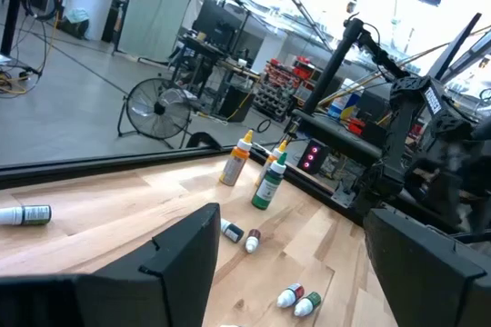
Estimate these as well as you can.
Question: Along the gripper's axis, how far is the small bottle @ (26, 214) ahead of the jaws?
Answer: 16.6 cm

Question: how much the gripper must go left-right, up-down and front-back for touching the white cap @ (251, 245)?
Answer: left 3.7 cm / down 19.9 cm / forward 26.7 cm

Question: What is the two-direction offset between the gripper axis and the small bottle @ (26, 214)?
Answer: left 25.9 cm / down 9.3 cm

